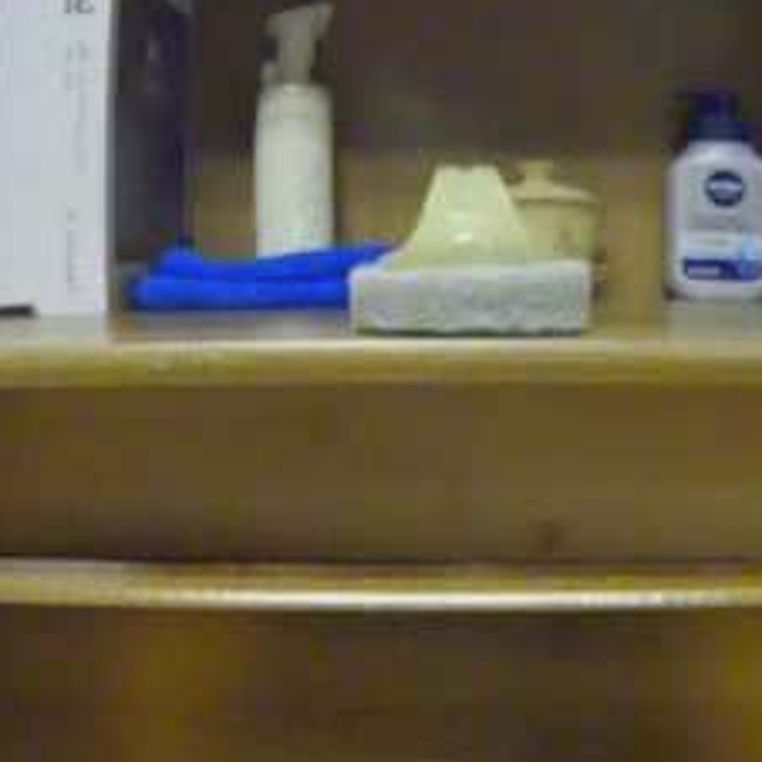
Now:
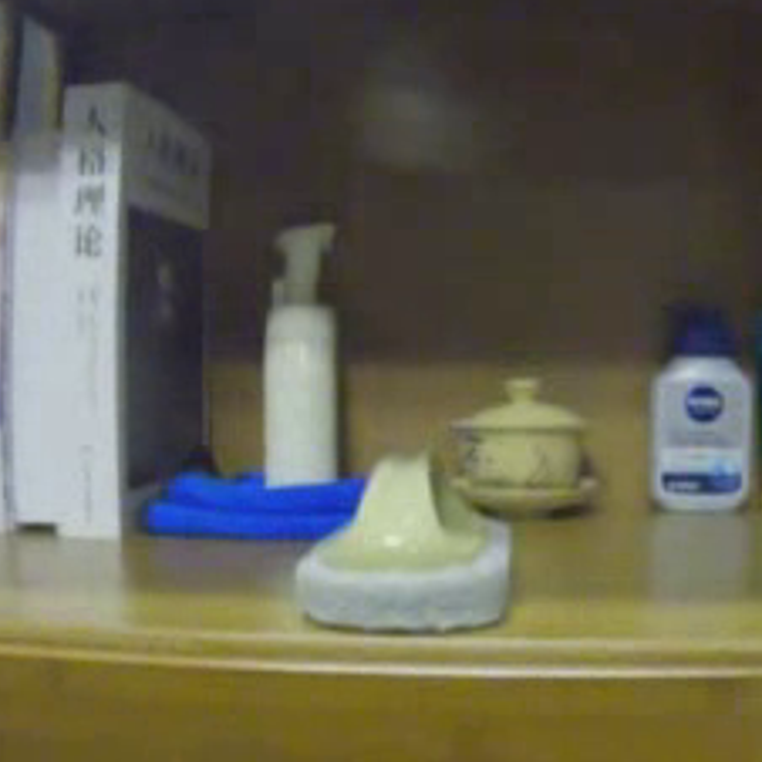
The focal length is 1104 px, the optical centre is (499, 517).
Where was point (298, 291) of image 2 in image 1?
[291, 72]
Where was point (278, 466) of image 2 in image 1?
[273, 242]
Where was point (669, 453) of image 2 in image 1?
[688, 238]
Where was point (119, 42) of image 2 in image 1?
out of view
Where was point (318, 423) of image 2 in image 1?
[314, 202]
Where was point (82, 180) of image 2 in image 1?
out of view
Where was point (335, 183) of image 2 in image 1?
out of view
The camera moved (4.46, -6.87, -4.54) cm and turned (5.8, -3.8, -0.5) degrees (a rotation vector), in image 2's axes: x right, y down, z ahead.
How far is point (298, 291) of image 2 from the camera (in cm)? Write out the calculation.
Same point in image 1: (291, 72)
Lens distortion: too large to triangulate
Depth by eye: about 65.1 cm
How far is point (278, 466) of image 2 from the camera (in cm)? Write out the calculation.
Same point in image 1: (273, 242)
Lens distortion: too large to triangulate
Depth by eye: about 65.0 cm
